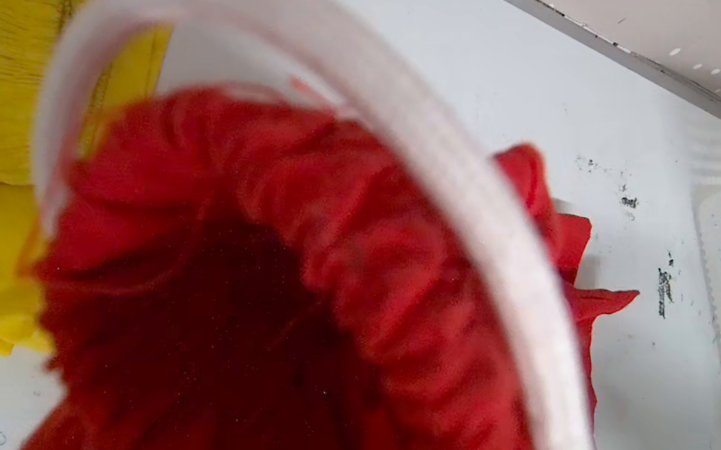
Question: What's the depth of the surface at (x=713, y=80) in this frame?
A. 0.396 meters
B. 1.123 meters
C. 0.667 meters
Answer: C. 0.667 meters

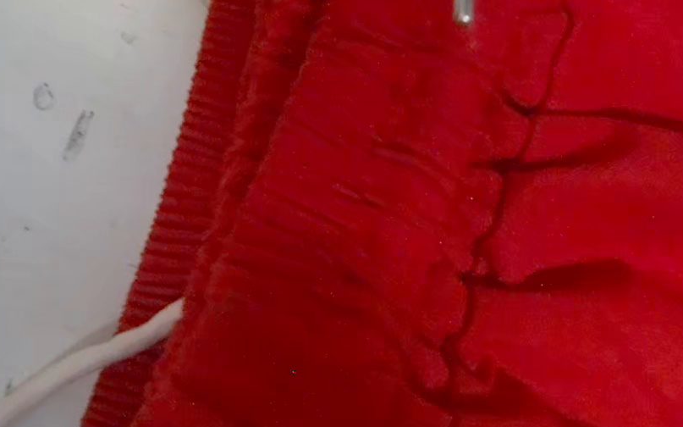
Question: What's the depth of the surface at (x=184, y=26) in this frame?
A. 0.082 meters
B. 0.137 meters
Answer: B. 0.137 meters

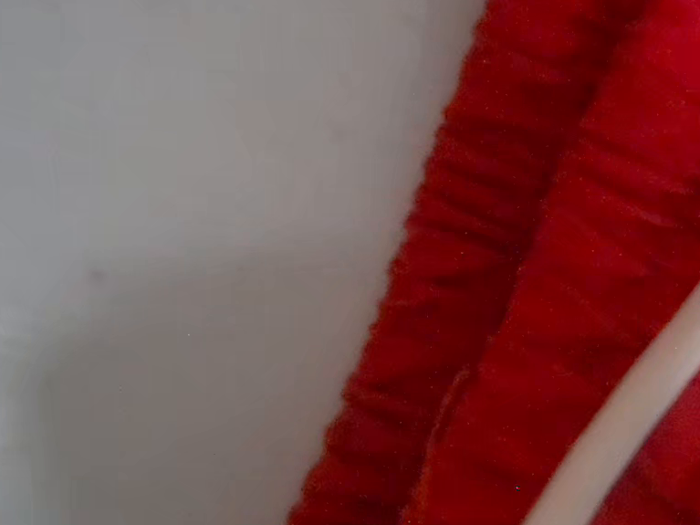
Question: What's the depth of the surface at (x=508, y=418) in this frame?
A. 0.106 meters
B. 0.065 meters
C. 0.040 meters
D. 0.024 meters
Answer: B. 0.065 meters

